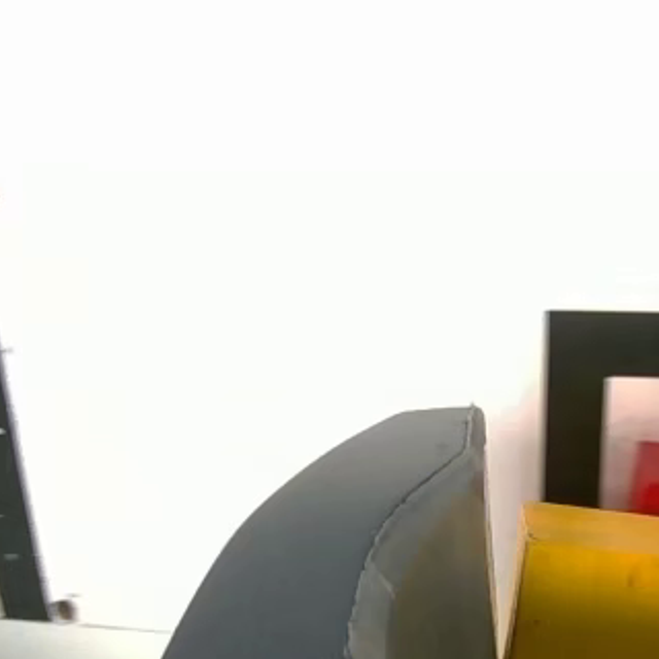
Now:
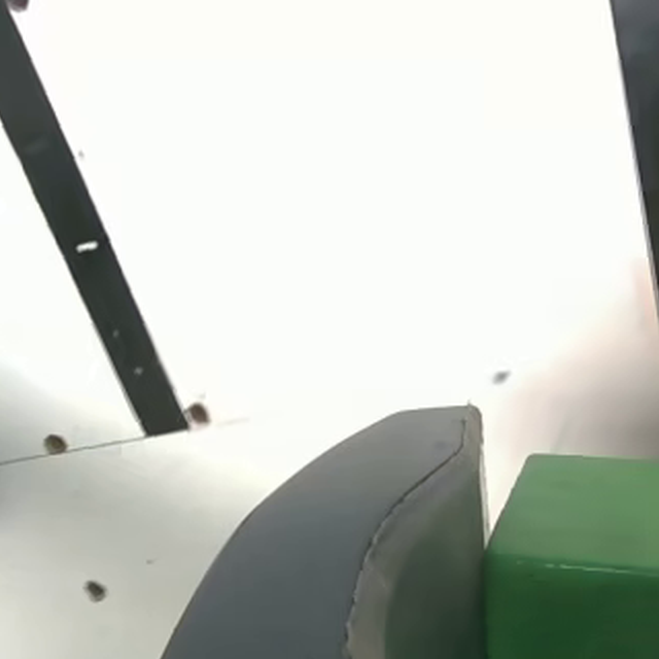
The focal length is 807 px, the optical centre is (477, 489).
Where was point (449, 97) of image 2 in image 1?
[381, 402]
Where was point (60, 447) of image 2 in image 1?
out of view
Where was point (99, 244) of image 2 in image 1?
[4, 432]
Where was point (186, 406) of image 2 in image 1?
[54, 600]
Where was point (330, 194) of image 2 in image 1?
[248, 452]
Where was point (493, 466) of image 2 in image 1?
out of view
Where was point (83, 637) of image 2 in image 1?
out of view
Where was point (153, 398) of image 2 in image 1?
[20, 585]
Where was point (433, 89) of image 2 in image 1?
[367, 391]
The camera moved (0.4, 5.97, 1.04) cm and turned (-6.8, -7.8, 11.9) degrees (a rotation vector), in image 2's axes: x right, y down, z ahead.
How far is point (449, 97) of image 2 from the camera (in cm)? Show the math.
Match in image 1: (381, 402)
Lens distortion: small
Corrected for the turn = (381, 402) rotated by (6.8, 7.8, -11.9) degrees = (464, 316)
Parallax in y = 316 - 97 = 219 px
Pixels from centre = 316 - 489 = -173 px
Depth = (focal length * move down - pixels from centre * move ahead) / parallax = (807 * 5.97 - (-173) * 1.04) / 219 = (4817.79 - (-179.92)) / 219 = 4997.71 / 219 = 22.8 cm
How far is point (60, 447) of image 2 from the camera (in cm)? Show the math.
Match in image 1: out of view, so can't triangulate
Depth ~ 30.6 cm
